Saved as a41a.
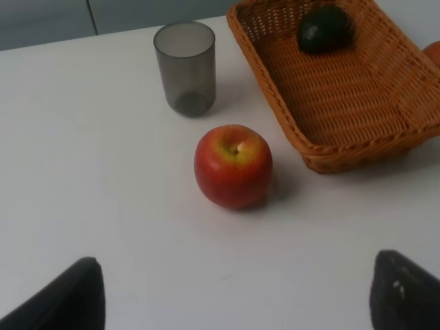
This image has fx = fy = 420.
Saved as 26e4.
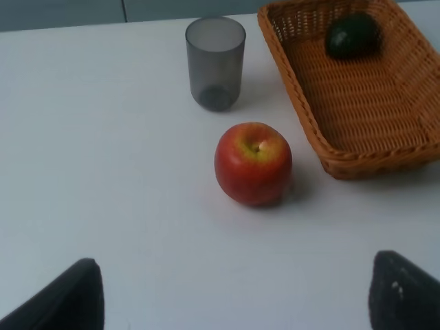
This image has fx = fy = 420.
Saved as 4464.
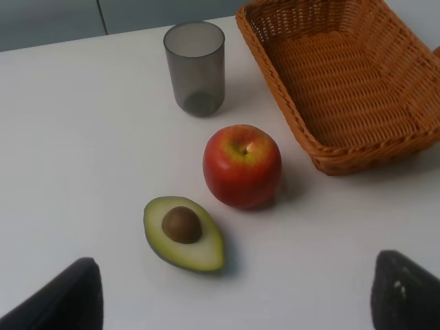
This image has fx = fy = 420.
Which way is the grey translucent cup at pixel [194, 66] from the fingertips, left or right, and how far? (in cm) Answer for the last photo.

3.2 cm left.

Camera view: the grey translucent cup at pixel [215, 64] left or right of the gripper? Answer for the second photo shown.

Left.

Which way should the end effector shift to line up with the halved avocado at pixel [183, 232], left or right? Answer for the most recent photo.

Left.

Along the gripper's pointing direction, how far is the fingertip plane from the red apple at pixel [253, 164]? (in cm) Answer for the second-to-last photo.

Roughly 25.1 cm.

